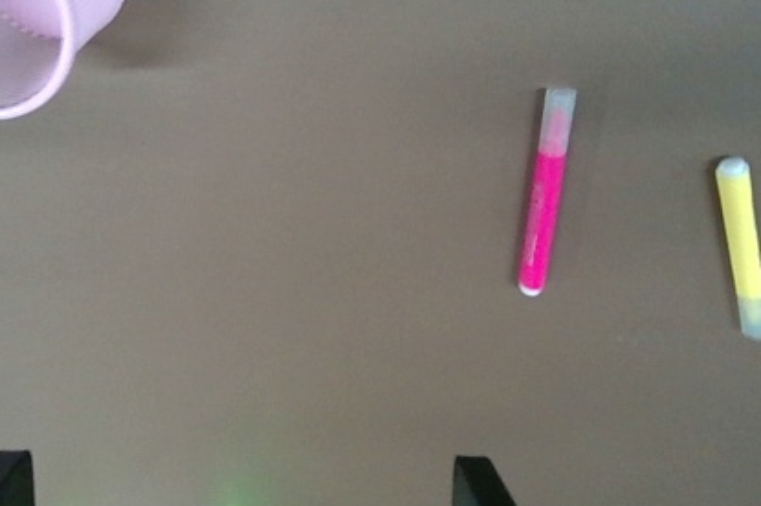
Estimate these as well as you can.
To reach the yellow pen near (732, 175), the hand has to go right.
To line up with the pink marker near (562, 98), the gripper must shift right.
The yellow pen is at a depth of 38.7 cm.
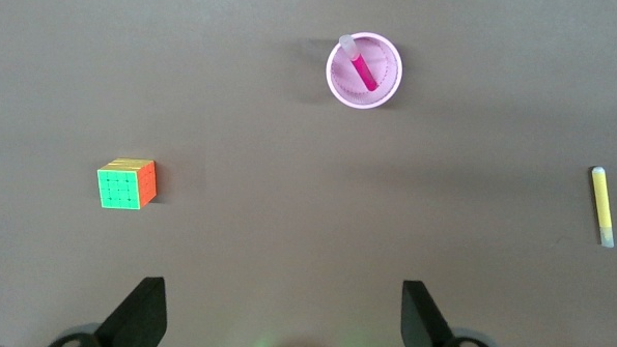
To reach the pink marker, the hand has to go right.
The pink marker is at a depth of 46.0 cm.
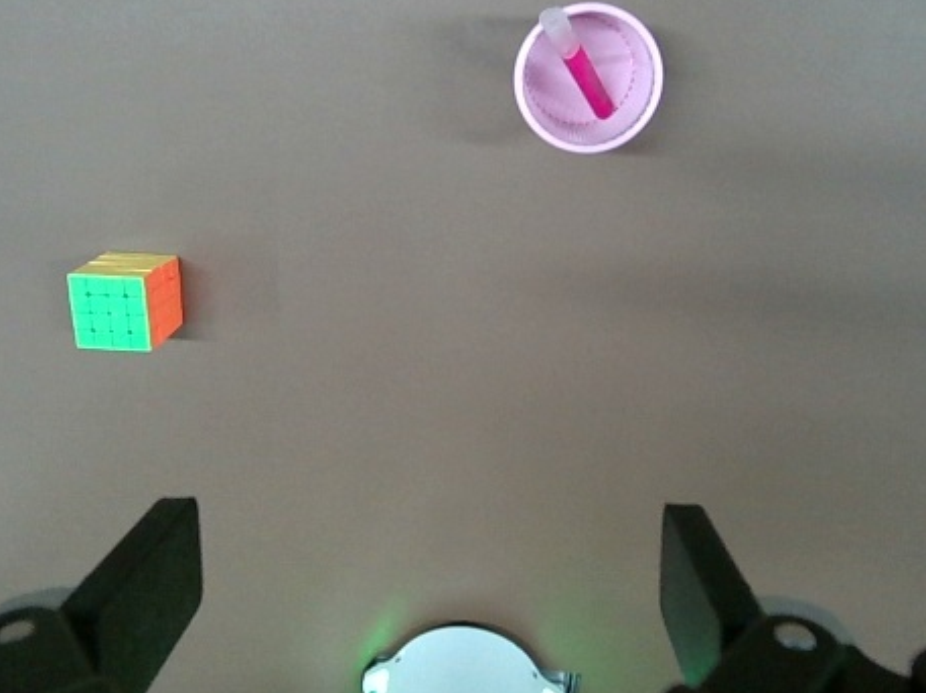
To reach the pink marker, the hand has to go right.
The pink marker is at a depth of 45.8 cm.
